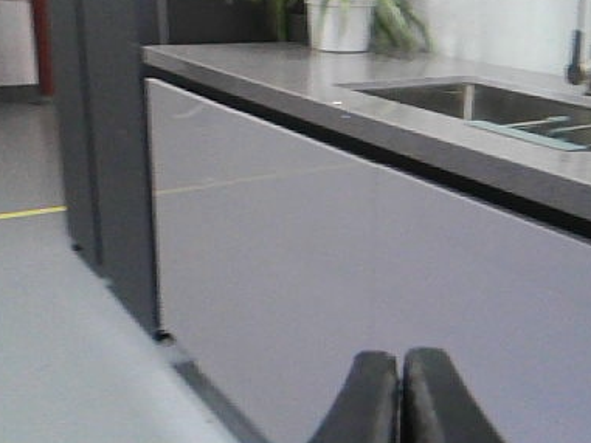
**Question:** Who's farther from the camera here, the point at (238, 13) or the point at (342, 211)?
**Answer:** The point at (238, 13)

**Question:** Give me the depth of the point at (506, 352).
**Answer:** 3.2 feet

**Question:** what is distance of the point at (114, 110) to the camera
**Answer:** 7.3 feet

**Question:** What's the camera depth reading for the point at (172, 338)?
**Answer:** 7.3 feet

